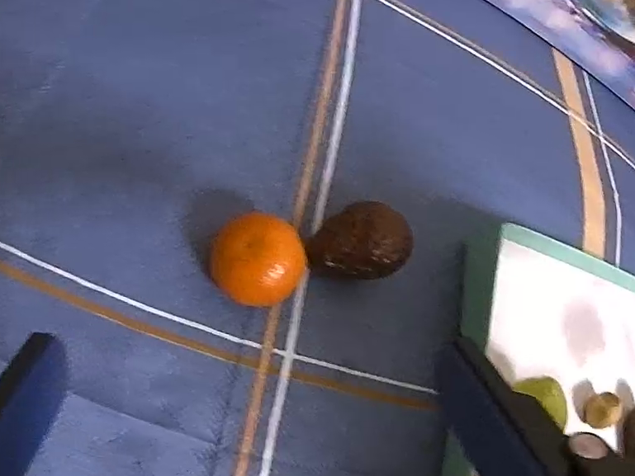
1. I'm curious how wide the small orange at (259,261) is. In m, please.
0.034 meters
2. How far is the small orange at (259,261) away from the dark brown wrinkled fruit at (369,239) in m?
0.049 meters
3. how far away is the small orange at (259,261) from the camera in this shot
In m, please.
0.180 meters
